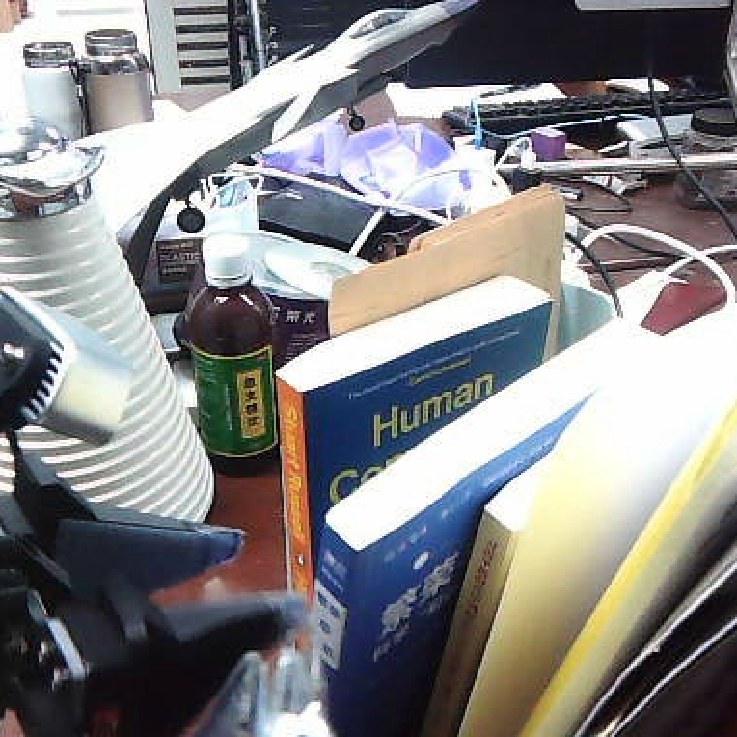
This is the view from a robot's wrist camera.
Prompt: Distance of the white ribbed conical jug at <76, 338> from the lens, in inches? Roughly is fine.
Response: 9

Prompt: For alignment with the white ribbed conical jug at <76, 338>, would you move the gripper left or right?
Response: left

